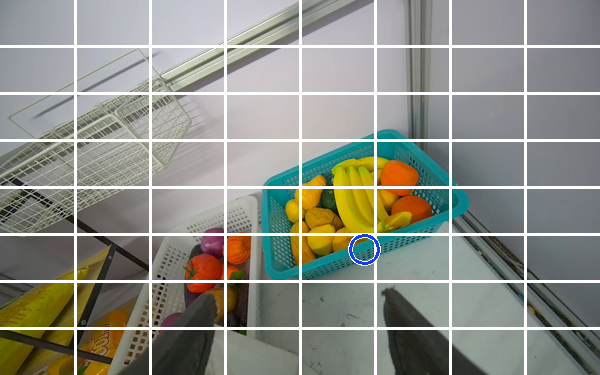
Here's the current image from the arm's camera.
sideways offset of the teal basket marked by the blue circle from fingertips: 11.0 centimetres right
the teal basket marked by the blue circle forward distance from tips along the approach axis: 18.7 centimetres
